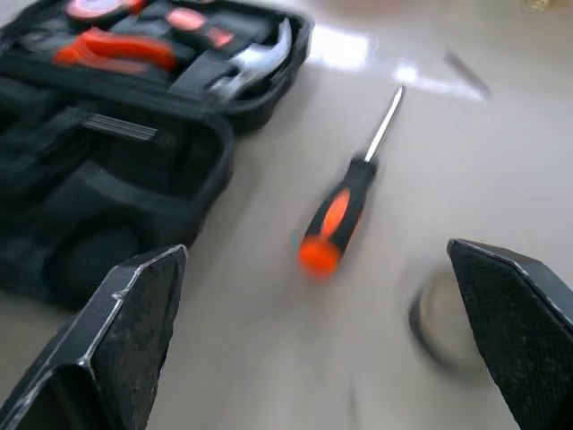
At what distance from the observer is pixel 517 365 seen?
0.07 m

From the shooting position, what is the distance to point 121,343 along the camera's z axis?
6.2 cm

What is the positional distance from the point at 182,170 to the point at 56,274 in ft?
0.29

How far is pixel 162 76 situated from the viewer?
258 mm

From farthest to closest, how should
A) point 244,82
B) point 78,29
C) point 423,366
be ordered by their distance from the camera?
point 78,29
point 244,82
point 423,366

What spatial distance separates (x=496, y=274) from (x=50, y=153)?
245 millimetres

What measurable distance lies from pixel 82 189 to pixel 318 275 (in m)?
0.14

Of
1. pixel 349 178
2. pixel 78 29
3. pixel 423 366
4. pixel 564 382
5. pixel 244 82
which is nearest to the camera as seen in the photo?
pixel 564 382

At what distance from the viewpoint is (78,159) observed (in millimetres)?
226

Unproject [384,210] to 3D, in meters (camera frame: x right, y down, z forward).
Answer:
(0.059, -0.002, 0.202)

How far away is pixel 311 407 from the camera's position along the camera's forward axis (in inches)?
5.94

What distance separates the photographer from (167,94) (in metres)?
0.24

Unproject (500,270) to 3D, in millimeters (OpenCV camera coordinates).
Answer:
(48, 13, 76)

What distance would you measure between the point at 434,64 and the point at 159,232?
0.782 ft

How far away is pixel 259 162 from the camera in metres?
0.22

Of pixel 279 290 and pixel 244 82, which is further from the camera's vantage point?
pixel 244 82

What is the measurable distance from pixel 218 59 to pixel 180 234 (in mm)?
148

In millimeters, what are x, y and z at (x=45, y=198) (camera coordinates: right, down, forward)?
(-141, -9, 208)

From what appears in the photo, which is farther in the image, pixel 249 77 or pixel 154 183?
pixel 249 77

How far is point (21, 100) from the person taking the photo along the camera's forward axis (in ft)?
0.80

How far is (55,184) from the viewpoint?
0.705 feet

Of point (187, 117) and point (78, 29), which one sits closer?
point (187, 117)

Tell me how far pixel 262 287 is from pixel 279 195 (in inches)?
2.23
